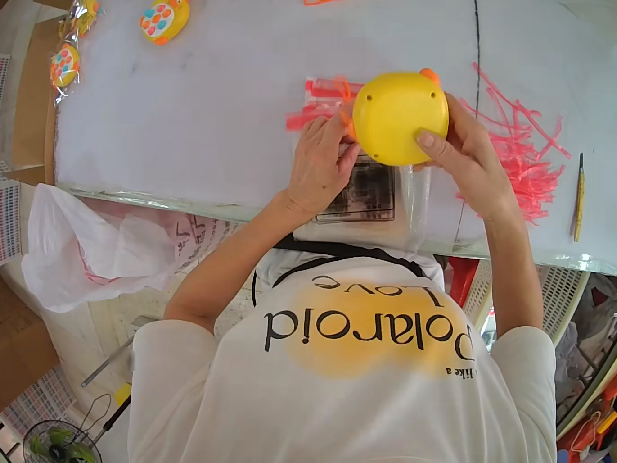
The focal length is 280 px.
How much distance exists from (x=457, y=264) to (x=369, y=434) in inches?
25.87

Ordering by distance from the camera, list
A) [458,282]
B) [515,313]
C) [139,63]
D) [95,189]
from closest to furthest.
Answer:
[515,313]
[139,63]
[95,189]
[458,282]

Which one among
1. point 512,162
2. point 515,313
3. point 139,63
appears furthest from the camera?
point 139,63

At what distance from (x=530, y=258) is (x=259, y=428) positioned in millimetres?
291

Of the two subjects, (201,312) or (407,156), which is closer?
(407,156)

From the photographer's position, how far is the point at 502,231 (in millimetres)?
218

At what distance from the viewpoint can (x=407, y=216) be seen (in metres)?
0.327

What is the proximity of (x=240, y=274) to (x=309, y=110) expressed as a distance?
0.718ft

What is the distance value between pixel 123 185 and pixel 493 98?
603 millimetres

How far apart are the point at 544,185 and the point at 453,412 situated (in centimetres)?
36.7

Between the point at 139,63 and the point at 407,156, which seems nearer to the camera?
the point at 407,156

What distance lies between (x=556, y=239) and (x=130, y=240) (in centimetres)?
73.2

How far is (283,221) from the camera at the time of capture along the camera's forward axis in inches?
12.41

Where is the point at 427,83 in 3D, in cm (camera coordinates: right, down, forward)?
(10.0, -12.3, 19.3)

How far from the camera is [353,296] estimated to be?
0.721ft

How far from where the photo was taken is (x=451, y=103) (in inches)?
7.94

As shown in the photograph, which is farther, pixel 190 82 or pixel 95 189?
pixel 95 189

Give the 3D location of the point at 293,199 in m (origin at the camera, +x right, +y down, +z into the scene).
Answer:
(-0.016, -0.036, 0.312)

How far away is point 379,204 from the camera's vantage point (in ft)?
1.125

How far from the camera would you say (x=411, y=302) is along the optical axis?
21.1cm

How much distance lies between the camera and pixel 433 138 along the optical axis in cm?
20.6

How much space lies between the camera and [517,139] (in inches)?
11.65

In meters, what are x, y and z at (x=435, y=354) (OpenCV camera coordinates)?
(0.095, 0.092, 0.178)
